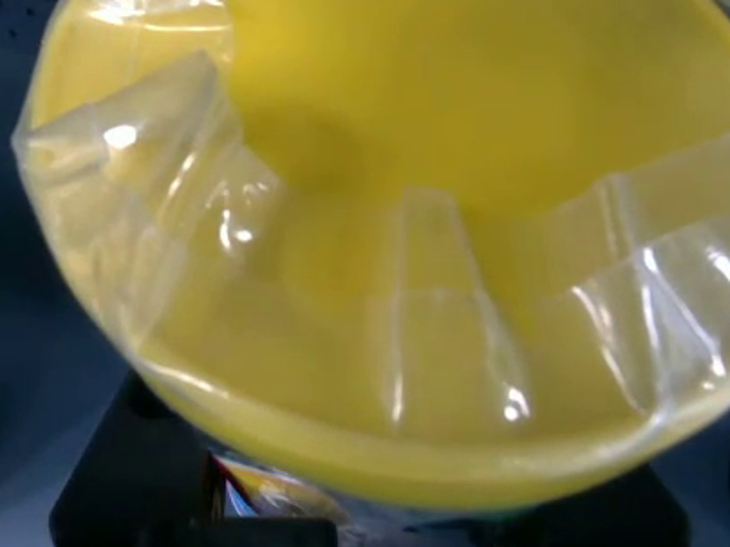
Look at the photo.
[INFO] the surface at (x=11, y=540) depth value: 22.2 centimetres
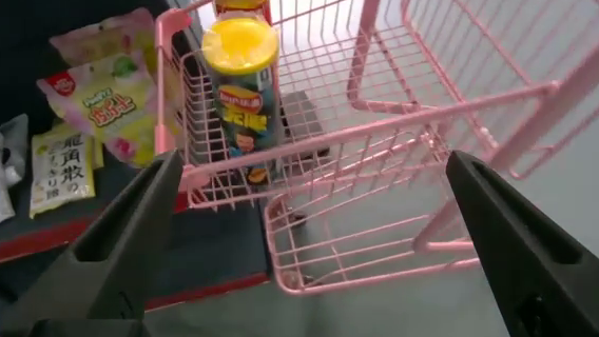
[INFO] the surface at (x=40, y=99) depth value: 72.4 centimetres
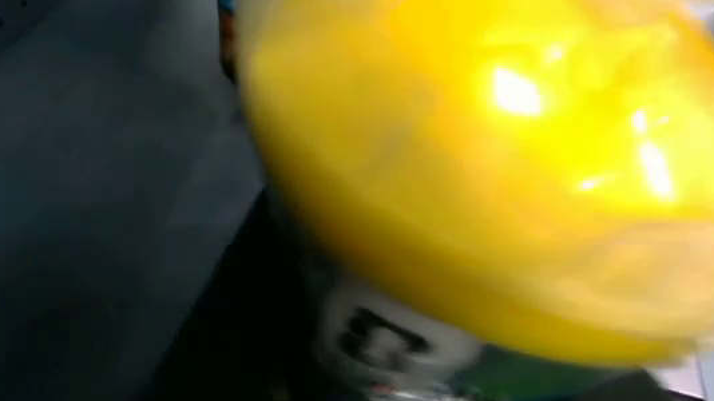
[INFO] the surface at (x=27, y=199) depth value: 23.5 centimetres
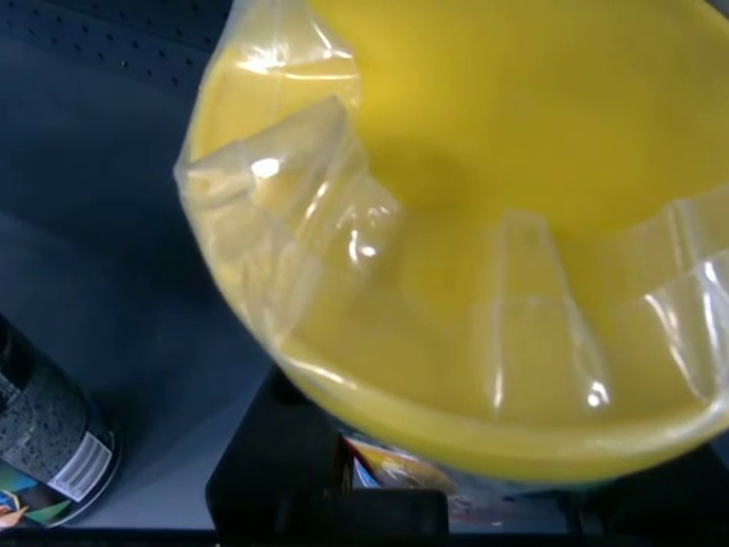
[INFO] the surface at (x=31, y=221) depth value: 35.0 centimetres
